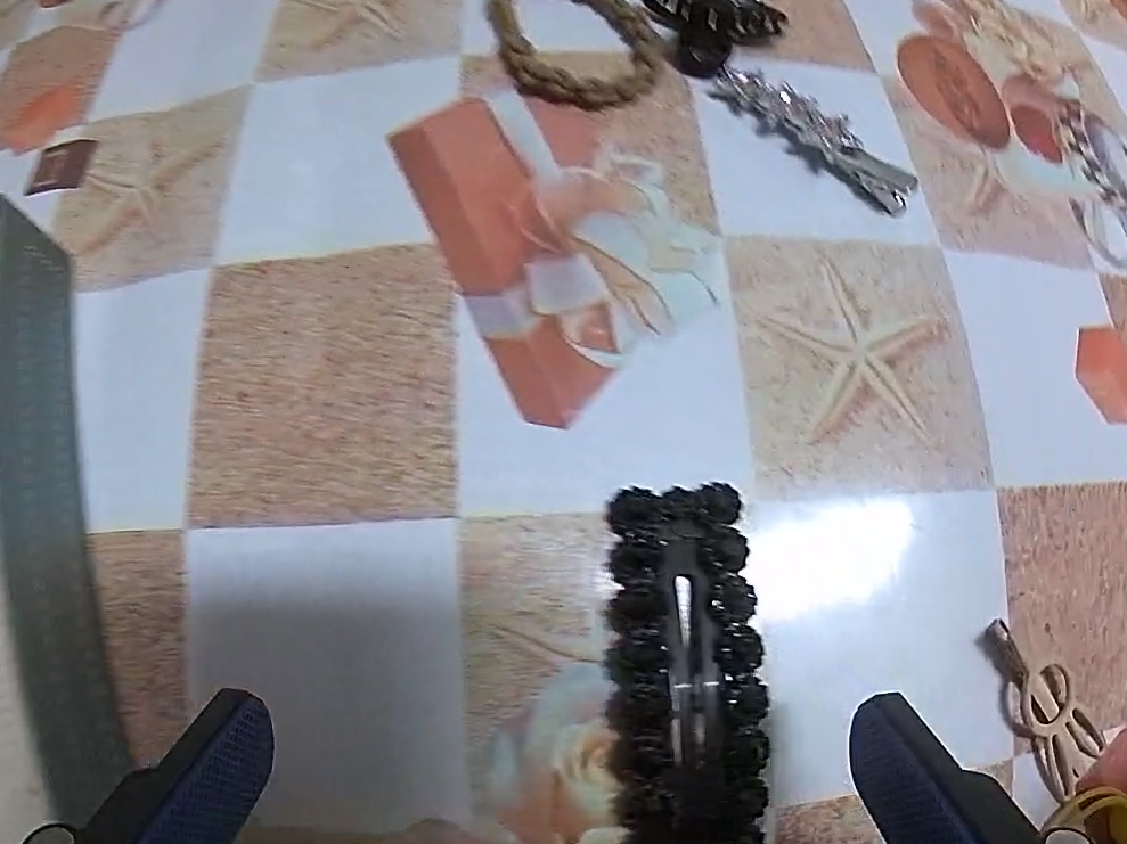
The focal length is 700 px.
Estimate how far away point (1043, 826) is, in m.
0.133
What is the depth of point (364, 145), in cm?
16.6
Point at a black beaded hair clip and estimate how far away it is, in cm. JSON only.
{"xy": [687, 705], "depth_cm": 13.5}
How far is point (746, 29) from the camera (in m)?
0.169
